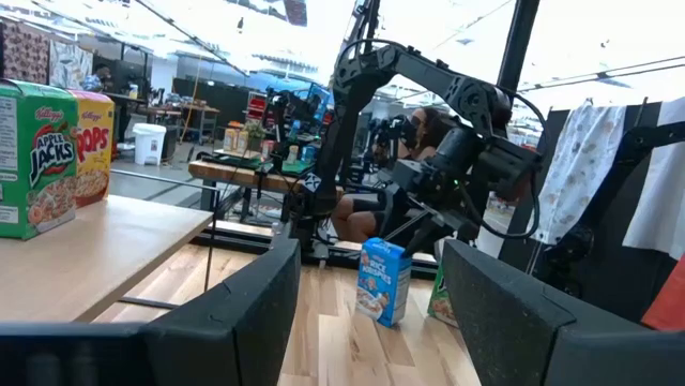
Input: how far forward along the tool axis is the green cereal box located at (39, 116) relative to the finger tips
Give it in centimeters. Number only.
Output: 19
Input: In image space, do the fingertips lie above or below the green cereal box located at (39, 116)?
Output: below
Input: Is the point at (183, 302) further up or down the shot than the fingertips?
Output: down
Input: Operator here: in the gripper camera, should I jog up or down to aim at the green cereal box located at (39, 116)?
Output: up
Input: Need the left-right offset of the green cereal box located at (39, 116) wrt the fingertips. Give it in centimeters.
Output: left: 26
